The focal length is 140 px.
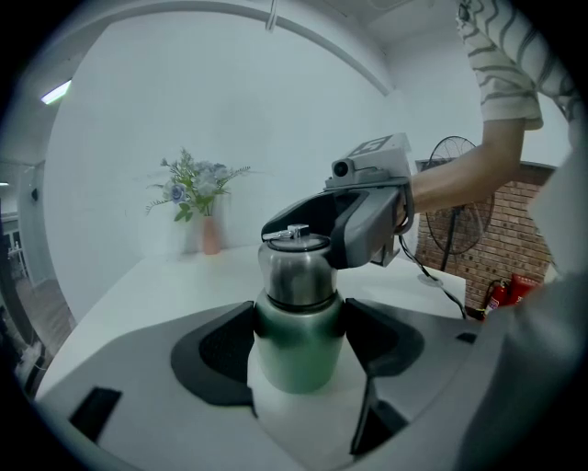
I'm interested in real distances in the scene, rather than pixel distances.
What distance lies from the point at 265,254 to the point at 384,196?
3.78 inches

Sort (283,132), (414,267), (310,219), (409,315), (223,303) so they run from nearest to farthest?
(409,315) → (310,219) → (223,303) → (414,267) → (283,132)

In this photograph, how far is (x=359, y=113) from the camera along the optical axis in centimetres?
72.7

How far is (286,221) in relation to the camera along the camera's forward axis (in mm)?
119

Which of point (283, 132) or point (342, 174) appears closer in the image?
point (342, 174)

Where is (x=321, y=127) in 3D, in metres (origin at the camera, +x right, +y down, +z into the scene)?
(0.129, -0.549, 0.602)

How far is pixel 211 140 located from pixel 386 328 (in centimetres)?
62.0

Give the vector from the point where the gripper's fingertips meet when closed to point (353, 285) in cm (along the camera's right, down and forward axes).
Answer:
(12.0, 6.0, 17.6)

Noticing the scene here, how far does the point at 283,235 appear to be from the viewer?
102 mm

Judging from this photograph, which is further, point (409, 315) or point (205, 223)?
point (205, 223)

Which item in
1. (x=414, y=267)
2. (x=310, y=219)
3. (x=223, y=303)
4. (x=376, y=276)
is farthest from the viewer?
(x=414, y=267)

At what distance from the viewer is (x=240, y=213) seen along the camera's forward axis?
1.637 feet

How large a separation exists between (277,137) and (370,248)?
2.018ft

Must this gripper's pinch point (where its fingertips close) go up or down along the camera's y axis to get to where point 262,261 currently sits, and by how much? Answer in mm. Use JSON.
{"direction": "up", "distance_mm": 35}

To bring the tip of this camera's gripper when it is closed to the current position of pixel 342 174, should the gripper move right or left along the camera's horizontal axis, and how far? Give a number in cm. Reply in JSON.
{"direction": "right", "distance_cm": 4.7}

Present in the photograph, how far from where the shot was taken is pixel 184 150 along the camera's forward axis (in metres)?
0.282

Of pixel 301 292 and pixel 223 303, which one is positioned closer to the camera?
pixel 301 292

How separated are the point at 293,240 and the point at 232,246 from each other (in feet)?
1.557

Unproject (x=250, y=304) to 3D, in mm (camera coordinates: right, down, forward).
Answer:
(-36, 55, 99)

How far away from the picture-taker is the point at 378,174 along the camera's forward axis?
121mm

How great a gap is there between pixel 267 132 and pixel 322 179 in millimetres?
330

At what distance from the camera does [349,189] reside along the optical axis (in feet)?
0.458

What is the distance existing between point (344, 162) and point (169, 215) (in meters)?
0.533

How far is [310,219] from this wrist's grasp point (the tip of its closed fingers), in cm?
7.6

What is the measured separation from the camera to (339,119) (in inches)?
25.58

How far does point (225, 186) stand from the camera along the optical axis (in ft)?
1.493

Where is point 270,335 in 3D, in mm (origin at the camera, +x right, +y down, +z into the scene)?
(-19, 77, 92)
